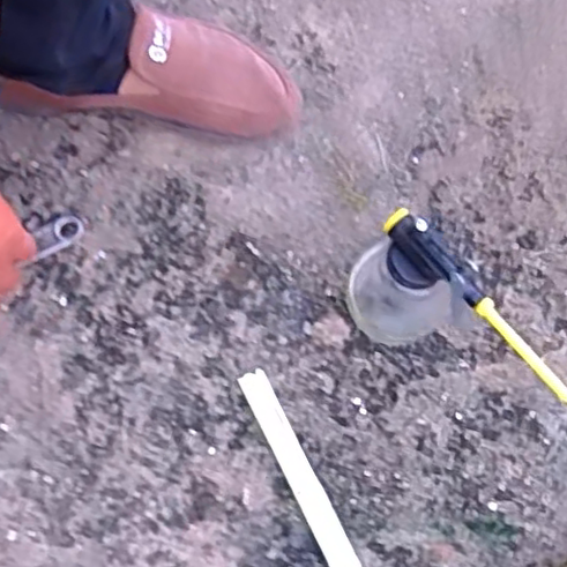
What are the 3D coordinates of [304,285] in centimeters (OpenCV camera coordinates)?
(1.7, 0.1, 60.5)

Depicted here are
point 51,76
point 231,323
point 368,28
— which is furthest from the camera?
point 368,28

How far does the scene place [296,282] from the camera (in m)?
0.606

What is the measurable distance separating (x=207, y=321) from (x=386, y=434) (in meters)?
0.164

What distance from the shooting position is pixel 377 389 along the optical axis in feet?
1.905

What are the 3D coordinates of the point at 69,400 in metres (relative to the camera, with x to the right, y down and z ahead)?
(-0.161, 0.087, 0.587)

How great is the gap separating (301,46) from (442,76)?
0.428 feet

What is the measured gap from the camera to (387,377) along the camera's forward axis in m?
0.582

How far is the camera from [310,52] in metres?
0.663

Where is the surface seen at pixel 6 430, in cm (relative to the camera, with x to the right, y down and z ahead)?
(-20.6, 10.8, 58.3)

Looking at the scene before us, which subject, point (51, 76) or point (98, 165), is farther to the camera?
point (98, 165)

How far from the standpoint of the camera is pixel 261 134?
61.8cm

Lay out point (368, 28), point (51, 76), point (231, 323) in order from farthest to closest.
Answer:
1. point (368, 28)
2. point (231, 323)
3. point (51, 76)

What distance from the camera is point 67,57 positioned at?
1.721 feet

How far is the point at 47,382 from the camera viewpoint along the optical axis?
0.591 meters

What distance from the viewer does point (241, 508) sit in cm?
56.3

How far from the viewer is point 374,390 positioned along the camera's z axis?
0.581 metres

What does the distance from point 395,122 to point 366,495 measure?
309 mm

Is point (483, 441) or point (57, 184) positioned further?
point (57, 184)

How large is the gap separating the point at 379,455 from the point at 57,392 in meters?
0.249

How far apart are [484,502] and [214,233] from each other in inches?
11.61

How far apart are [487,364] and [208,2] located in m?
0.408

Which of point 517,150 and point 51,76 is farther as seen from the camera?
point 517,150
